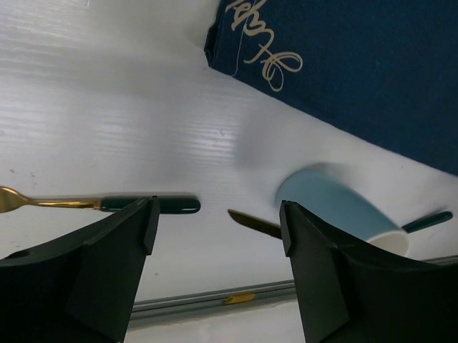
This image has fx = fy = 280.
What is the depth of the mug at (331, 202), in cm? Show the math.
Actual size ≈ 11.1 cm
Opposite edges: (282, 183), (405, 231)
Size in the image = √((405 − 282)² + (231 − 183)²) = 132 px
Distance = focal length × actual size ÷ size in the image = 280 × 11.1 ÷ 132 = 23.5 cm
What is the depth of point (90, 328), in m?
0.086
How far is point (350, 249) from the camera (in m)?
0.081
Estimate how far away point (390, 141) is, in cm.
29.4
